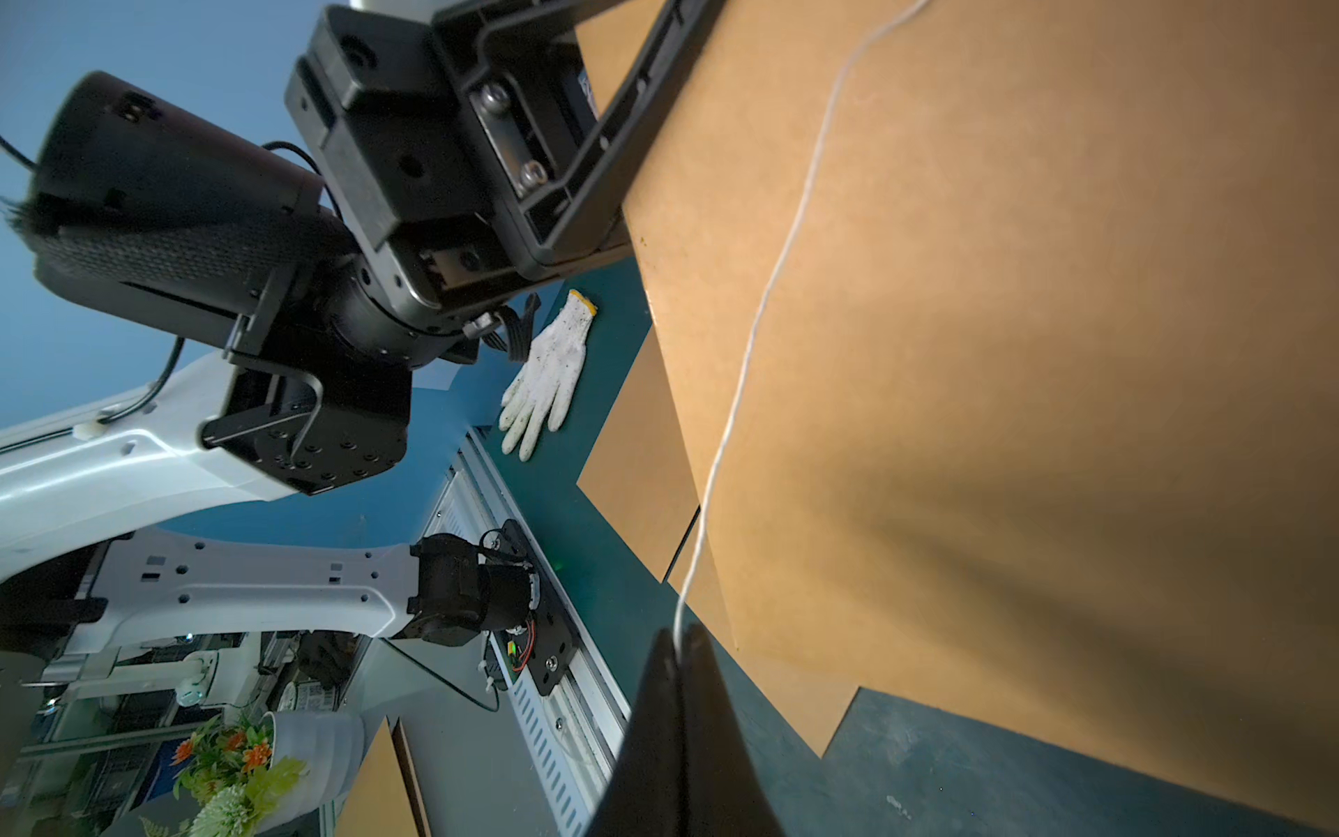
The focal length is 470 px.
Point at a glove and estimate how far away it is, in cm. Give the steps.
Position in the image: (537, 396)
Edge pixels: (507, 453), (591, 303)
Apparent size = √((591 - 507)² + (453 - 303)²) = 172 px
True size ≈ 23.5 cm
Distance from the camera = focal length · true size / apparent size = 470 · 23.5 / 172 = 64.2 cm
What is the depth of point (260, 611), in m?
0.34
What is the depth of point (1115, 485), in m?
0.09
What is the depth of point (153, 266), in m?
0.15
